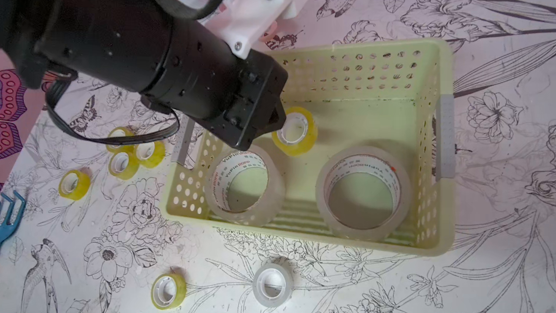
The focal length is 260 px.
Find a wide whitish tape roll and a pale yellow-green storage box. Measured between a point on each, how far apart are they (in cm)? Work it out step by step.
Wide whitish tape roll: at (368, 159), depth ≈ 29.4 cm
Pale yellow-green storage box: at (375, 91), depth ≈ 34.0 cm
Gap across the image ≈ 9.4 cm
Depth gap = 34.0 − 29.4 = 4.6 cm
Straight-line distance = √(gap across the image² + depth gap²) = √(9.4² + 4.6²) = 10.5 cm
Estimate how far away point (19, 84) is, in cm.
57.5
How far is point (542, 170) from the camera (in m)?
0.278
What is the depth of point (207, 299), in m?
0.338
